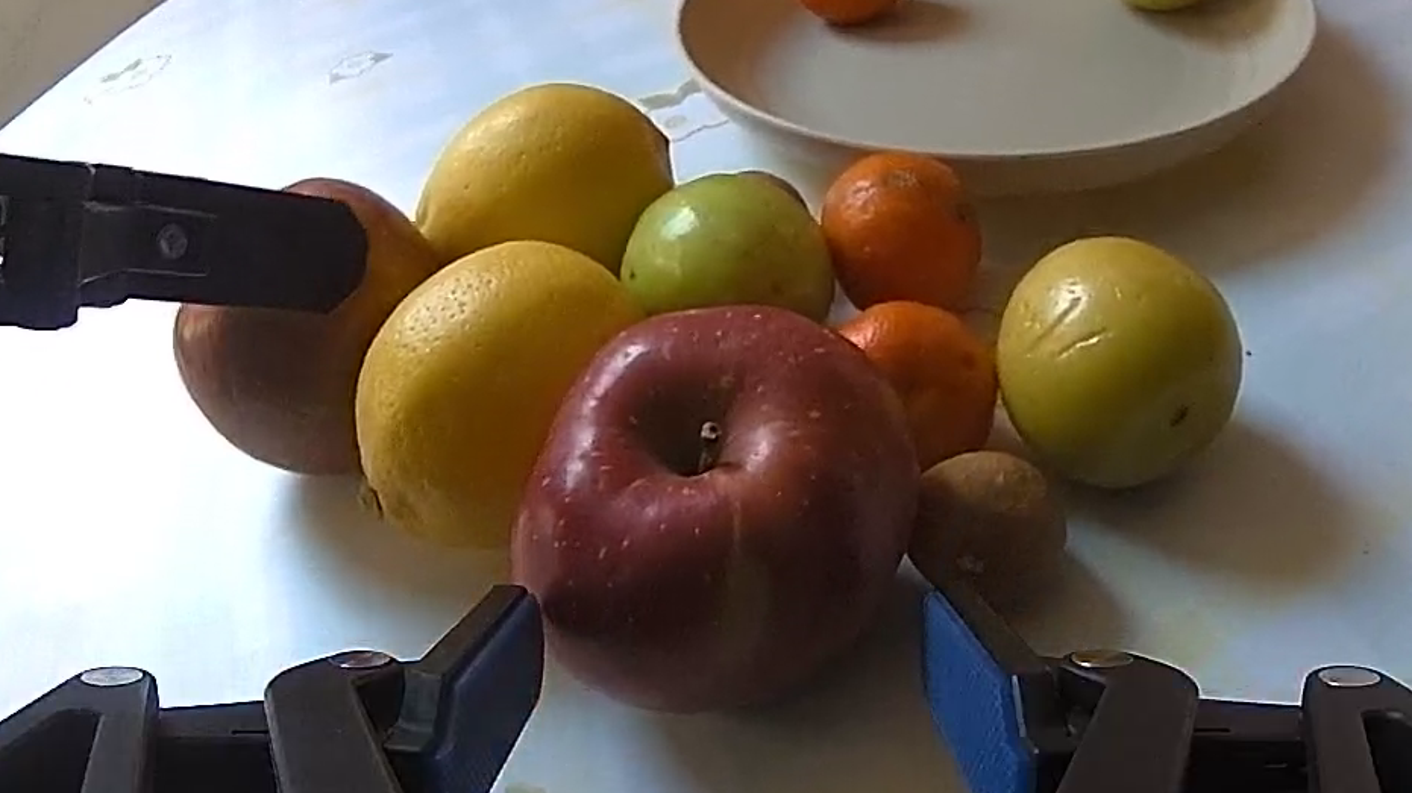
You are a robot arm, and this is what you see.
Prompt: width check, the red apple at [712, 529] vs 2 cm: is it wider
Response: Yes.

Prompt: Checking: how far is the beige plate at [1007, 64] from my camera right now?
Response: 33.9 cm from the camera.

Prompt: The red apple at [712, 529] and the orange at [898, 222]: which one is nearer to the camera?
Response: Closer: the red apple

